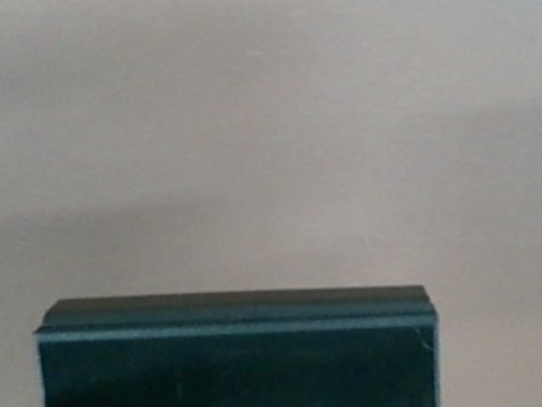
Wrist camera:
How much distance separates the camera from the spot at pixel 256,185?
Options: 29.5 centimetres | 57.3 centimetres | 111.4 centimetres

29.5 centimetres

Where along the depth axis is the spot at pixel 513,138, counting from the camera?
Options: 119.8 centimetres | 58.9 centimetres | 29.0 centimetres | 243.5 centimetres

29.0 centimetres

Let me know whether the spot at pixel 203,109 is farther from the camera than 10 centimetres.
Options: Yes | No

Yes

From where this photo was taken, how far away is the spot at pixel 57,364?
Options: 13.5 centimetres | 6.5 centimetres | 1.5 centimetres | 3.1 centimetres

13.5 centimetres

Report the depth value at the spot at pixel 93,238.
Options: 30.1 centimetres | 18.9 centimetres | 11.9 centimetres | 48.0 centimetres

30.1 centimetres

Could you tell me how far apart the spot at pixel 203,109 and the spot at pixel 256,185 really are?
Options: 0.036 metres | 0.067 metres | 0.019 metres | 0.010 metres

0.036 metres

